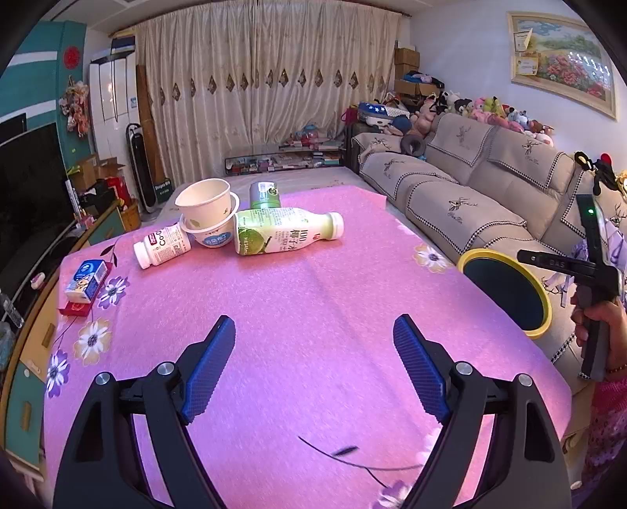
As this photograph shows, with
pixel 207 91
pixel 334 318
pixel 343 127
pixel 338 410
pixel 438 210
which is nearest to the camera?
pixel 338 410

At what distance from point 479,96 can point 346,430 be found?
97.59 inches

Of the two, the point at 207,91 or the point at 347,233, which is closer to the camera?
the point at 347,233

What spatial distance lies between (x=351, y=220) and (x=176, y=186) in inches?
109.61

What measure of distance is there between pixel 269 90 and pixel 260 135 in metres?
0.562

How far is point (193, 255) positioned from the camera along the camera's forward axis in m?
0.332

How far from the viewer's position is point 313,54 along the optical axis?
6.429 ft

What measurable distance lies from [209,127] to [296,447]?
2.902 metres

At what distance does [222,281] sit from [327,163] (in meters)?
2.372

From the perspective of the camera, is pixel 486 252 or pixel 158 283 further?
pixel 486 252

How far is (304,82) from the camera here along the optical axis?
7.130ft

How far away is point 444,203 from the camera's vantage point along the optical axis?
1.159 m

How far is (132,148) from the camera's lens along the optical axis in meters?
1.578

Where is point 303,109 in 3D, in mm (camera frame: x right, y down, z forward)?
(-94, -1712, 2400)

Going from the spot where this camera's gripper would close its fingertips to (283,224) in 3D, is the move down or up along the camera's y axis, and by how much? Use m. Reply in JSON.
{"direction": "up", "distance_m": 0.078}

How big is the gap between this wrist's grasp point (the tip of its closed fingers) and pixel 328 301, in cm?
14.0

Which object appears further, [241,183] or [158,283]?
[241,183]

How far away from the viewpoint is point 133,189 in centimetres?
185.0

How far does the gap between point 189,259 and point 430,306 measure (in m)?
0.334

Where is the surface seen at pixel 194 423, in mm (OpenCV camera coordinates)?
(-99, 140, 151)

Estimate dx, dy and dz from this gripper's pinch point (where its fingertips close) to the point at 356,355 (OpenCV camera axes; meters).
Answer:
(0.044, 0.058, 0.083)

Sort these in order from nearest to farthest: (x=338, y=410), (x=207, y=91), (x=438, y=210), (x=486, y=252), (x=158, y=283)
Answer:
(x=338, y=410)
(x=158, y=283)
(x=486, y=252)
(x=438, y=210)
(x=207, y=91)

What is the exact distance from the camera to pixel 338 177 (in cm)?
216.9

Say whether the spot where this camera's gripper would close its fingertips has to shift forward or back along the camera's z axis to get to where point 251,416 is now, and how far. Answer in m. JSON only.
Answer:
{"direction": "forward", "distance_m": 0.033}

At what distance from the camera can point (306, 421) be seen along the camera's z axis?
162 millimetres

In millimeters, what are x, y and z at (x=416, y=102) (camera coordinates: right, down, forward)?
(1120, -1654, 1989)

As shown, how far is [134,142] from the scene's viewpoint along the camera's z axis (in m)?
1.559
